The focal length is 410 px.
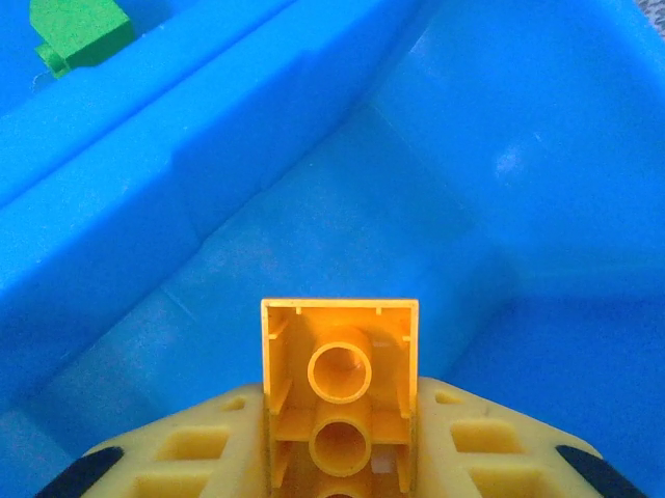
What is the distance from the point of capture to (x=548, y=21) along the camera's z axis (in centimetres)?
12.5

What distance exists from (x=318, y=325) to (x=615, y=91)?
118mm

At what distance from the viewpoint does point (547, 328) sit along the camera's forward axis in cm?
17.6

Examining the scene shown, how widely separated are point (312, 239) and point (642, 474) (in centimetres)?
14.1

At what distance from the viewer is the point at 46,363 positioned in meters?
0.13

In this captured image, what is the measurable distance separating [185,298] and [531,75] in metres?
0.16

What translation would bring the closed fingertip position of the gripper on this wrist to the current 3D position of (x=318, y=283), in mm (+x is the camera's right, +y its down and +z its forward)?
(-8, -19, 97)

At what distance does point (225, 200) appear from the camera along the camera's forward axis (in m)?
0.14

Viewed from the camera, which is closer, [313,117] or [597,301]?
[313,117]

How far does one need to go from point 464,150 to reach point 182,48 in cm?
14.6

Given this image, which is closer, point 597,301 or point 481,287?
point 597,301

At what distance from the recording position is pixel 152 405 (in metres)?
0.17

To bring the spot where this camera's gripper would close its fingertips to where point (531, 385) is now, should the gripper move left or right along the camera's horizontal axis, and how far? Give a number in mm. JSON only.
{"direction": "right", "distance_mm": 76}

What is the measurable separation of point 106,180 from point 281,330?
44 millimetres

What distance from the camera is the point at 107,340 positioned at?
16.3 cm

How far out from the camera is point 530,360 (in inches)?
6.60

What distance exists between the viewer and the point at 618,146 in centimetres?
13.6

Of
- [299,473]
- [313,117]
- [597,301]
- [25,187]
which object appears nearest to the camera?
[25,187]

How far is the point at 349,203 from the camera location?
0.20 metres

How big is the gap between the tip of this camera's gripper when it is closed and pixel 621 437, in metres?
0.09

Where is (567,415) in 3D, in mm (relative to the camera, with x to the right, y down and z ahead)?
(78, 55, 134)

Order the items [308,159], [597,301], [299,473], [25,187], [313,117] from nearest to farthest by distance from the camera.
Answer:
[25,187] → [299,473] → [313,117] → [597,301] → [308,159]

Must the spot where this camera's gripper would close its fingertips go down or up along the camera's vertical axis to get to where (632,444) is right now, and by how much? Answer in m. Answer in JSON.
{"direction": "down", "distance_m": 0.019}

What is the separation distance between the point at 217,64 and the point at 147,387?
0.14 meters

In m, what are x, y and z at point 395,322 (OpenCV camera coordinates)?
(0.014, 0.016, 0.089)

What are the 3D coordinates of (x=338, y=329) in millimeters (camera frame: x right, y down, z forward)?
(1, 17, 88)
